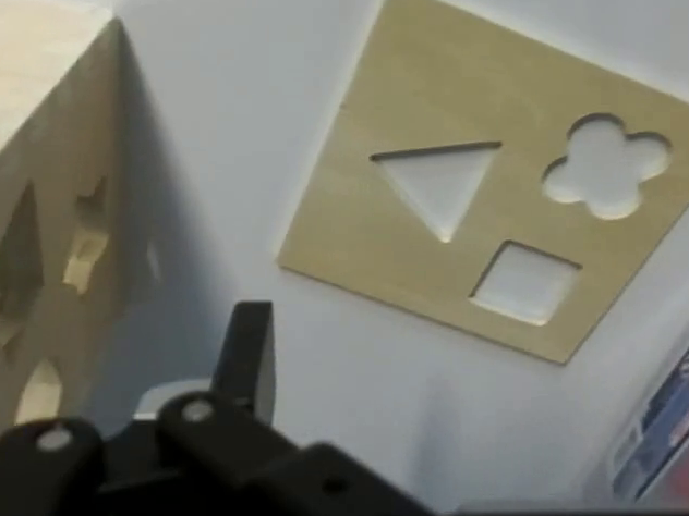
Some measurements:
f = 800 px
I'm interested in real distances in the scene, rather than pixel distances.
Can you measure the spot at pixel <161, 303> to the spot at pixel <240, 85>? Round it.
11 cm
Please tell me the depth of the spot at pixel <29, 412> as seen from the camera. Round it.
25 cm
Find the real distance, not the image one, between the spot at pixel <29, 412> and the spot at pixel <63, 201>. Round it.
7 cm
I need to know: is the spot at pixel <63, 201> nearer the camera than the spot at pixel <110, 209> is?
yes
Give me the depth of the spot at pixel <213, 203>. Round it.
31 cm
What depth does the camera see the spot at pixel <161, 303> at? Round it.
34 cm
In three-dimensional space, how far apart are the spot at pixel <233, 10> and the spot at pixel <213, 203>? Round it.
8 cm
